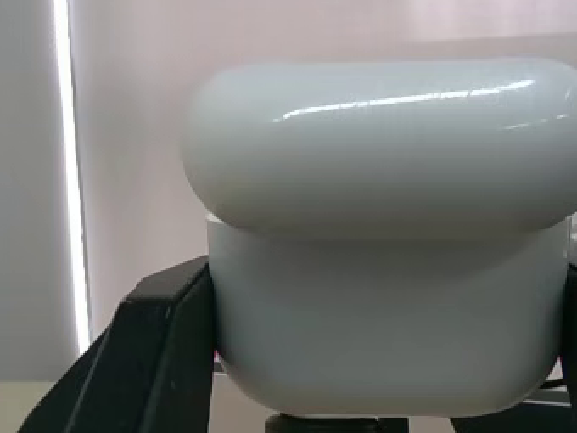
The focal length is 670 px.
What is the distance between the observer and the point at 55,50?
100.1 centimetres

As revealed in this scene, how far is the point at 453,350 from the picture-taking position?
91 millimetres

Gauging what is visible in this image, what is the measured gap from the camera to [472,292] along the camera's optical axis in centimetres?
8.9

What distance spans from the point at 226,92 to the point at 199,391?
39 millimetres

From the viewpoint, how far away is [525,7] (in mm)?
958

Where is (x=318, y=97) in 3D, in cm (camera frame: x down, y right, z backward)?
(-1.4, 0.4, -7.8)

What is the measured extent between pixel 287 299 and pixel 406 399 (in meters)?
0.02

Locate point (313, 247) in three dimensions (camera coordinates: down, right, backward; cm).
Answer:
(0.4, 0.3, -8.9)

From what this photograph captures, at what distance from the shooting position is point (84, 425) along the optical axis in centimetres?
6.4

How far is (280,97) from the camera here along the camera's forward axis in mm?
79

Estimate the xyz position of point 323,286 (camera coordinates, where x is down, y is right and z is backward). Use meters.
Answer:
(0.010, 0.005, -0.091)

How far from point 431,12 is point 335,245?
3.144 feet

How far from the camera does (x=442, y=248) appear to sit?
0.09 metres

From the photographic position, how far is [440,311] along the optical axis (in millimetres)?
90

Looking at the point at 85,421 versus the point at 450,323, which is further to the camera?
the point at 450,323

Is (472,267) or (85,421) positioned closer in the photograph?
(85,421)

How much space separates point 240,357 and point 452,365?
3.0cm

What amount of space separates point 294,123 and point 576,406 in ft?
0.18

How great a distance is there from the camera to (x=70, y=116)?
101.5 cm

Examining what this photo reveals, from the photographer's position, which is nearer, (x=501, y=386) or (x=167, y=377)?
(x=167, y=377)
